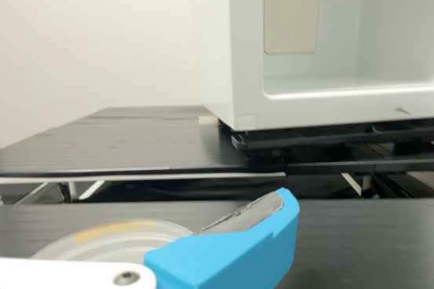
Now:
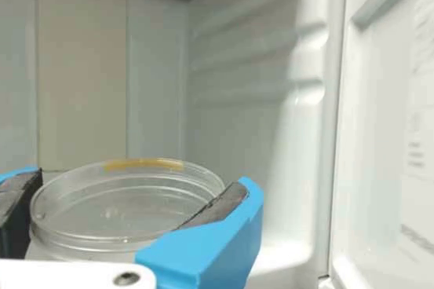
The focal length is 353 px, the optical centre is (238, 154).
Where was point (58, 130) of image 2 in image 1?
[274, 22]
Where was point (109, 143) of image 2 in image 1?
[305, 31]
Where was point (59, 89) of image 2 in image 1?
out of view
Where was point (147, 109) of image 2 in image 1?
[332, 3]
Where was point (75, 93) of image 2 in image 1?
out of view
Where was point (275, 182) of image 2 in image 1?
out of view
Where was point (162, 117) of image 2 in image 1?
[343, 9]
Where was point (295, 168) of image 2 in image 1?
out of view
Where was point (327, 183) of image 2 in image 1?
out of view
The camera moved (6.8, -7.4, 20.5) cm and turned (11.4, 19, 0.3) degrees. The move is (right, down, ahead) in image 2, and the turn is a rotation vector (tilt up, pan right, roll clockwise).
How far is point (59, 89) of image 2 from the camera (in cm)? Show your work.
Match in image 1: out of view, so can't triangulate
Estimated depth: about 42.2 cm
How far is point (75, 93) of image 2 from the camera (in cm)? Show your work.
Match in image 1: out of view, so can't triangulate
Estimated depth: about 43.2 cm
